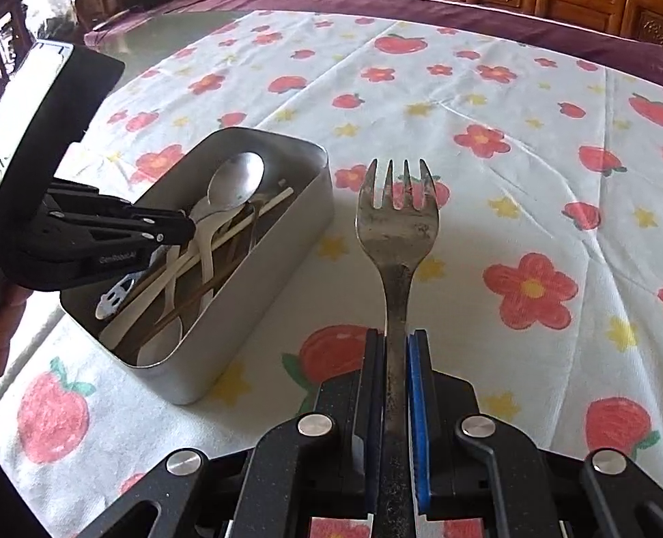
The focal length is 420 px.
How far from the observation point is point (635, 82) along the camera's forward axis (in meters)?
0.46

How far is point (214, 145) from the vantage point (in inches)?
13.57

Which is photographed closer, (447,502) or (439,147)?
(447,502)

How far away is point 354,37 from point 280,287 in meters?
0.48

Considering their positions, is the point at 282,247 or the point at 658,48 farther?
the point at 658,48

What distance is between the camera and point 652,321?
0.23 meters

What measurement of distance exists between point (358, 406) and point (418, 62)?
53.2 cm

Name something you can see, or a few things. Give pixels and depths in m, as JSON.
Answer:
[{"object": "white tablecloth", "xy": [569, 203], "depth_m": 0.317}, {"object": "box", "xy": [287, 249], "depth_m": 0.285}, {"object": "tarnished metal fork", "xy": [399, 215], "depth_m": 0.135}]

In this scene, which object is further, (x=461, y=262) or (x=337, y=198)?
(x=337, y=198)

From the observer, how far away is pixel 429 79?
47.3 cm

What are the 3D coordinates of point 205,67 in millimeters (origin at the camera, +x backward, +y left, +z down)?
(-578, 204, -305)

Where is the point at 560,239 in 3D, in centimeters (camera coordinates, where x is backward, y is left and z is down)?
(-29.4, -17.8, -2.1)

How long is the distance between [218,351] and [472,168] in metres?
0.27

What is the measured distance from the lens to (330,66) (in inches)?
20.61

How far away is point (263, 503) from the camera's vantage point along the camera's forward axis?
0.06 meters

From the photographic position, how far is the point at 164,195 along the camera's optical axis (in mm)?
318

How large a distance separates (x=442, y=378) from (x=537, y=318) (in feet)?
0.62

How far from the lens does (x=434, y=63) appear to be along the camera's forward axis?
0.50 metres
